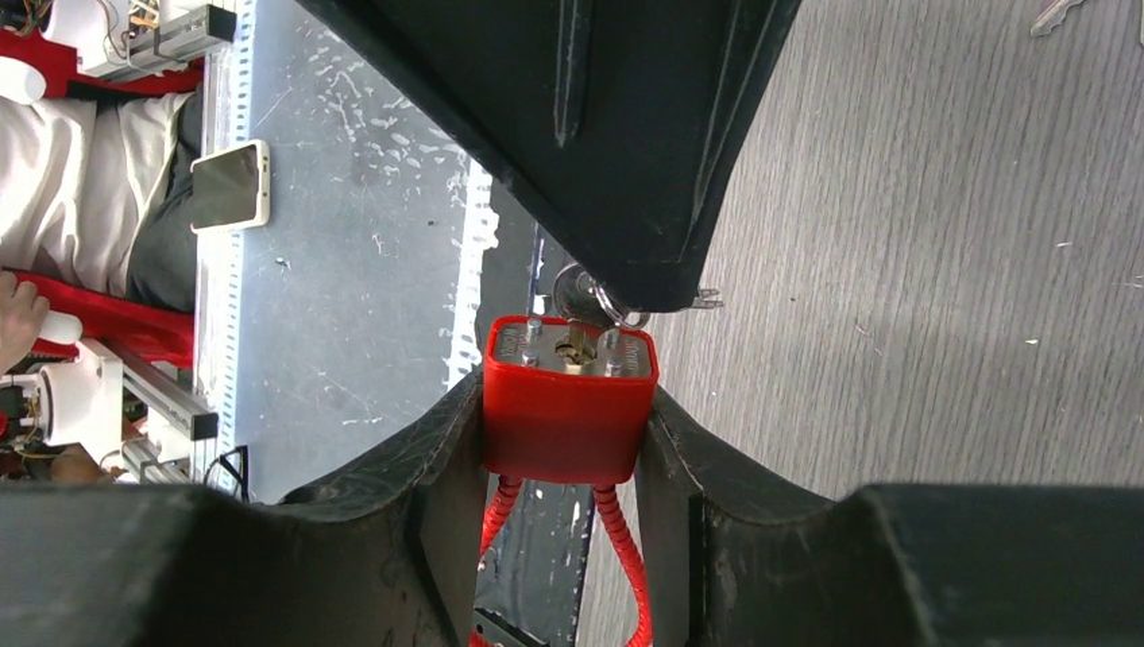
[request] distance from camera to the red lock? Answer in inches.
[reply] approx. 4.3 inches
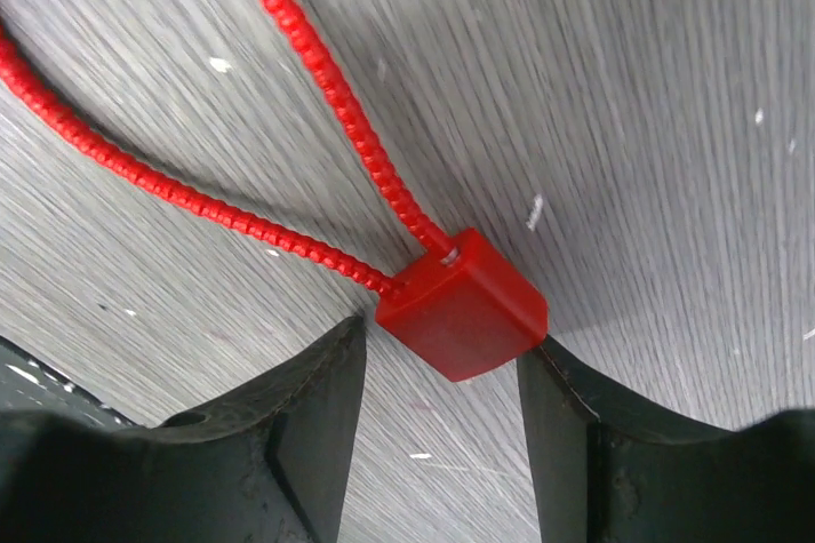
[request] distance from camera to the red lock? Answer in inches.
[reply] approx. 4.7 inches
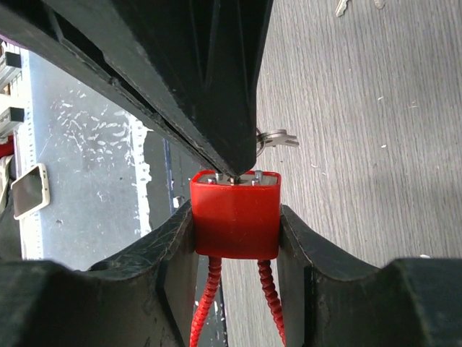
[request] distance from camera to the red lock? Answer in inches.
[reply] approx. 4.5 inches
